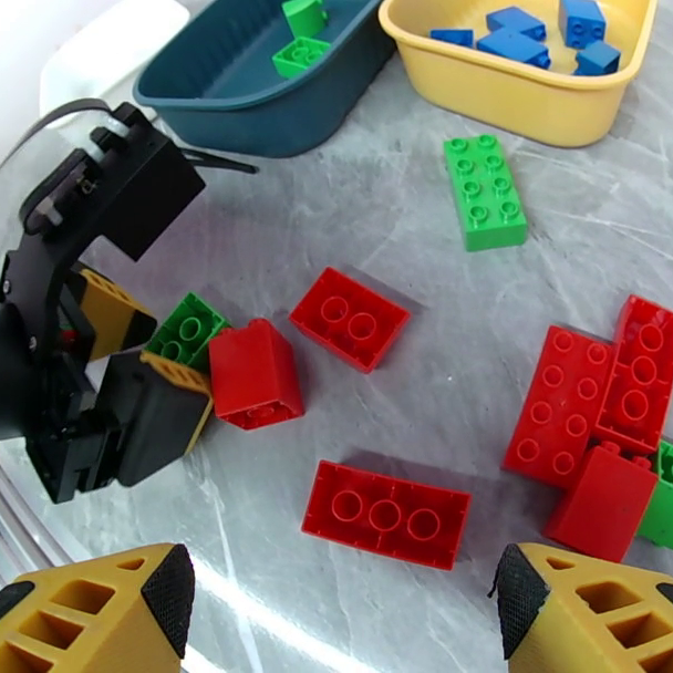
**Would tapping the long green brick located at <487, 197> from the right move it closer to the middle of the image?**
yes

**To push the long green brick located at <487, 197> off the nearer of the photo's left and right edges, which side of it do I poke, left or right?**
left

